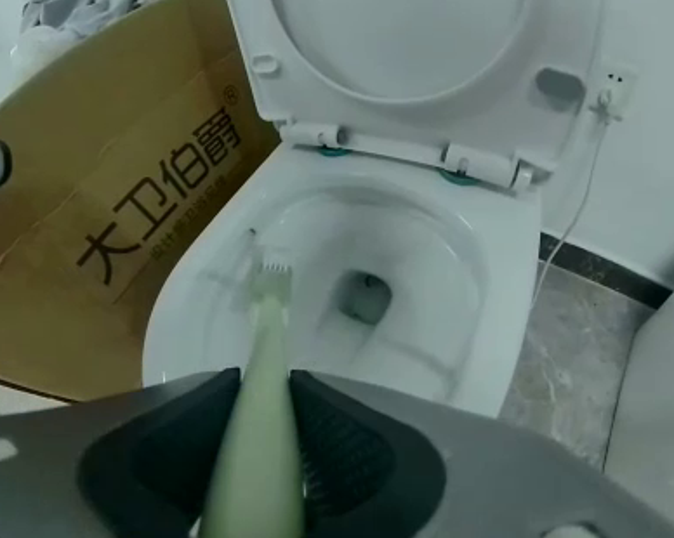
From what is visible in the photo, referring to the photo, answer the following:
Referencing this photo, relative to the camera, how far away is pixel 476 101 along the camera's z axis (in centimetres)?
20.9

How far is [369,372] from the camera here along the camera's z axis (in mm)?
357

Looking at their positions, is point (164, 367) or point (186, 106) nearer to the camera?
point (164, 367)

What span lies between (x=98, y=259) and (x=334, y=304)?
1.237ft

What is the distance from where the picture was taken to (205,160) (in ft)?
1.20

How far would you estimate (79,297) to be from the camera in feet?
0.83

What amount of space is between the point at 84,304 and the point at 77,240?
0.330 feet

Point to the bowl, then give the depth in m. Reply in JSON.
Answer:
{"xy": [405, 332], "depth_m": 0.370}

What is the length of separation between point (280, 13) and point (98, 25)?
0.939 ft

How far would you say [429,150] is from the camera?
28.4cm

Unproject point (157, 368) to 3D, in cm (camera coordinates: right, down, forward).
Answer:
(-17.7, 10.8, 22.1)

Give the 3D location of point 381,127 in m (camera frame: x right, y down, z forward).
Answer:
(0.057, -0.161, 0.287)

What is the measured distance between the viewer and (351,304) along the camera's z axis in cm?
52.3

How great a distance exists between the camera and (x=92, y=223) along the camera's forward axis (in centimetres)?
24.0

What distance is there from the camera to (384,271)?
1.408 feet

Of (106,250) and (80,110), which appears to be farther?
(106,250)

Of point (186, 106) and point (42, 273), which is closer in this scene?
point (42, 273)

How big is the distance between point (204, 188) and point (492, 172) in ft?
1.32

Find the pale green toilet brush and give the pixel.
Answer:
[252, 471]
